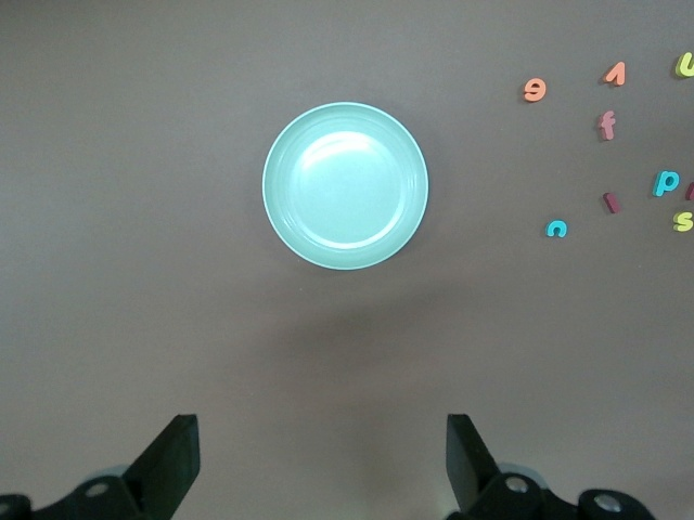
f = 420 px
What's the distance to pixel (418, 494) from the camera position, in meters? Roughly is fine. ~0.62 meters
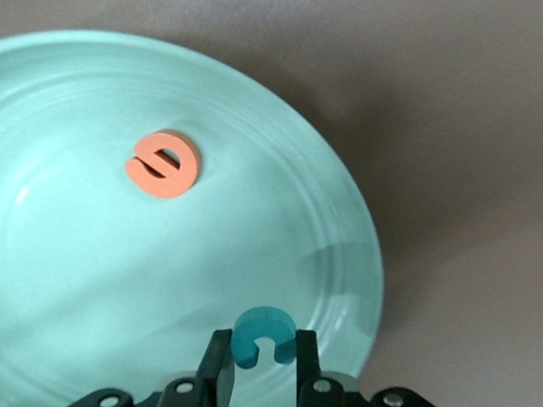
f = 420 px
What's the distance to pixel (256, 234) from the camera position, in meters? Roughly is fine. ~0.17 meters
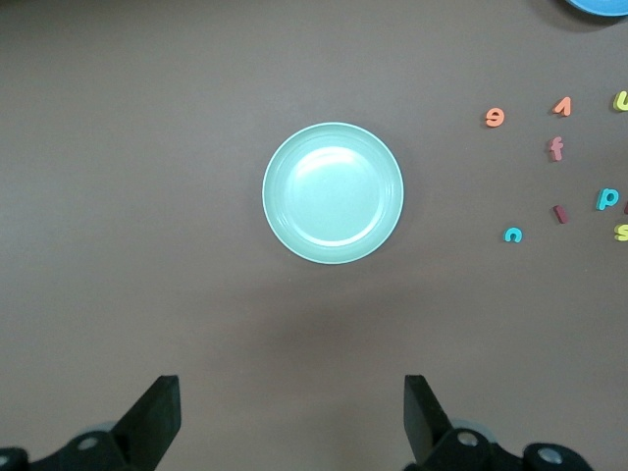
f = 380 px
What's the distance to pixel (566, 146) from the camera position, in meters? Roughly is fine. ~0.54 meters
